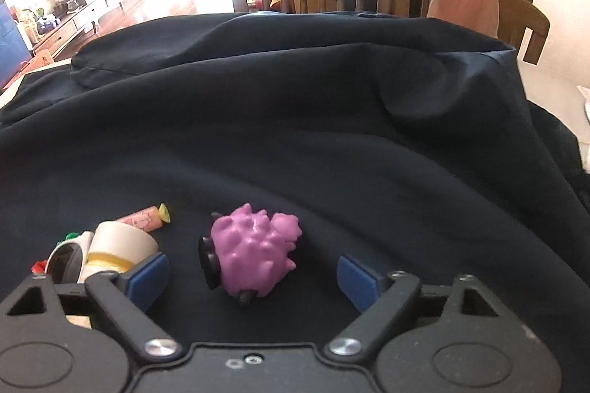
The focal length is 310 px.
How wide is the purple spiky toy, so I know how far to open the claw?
0.058 metres

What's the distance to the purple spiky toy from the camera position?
0.159 metres

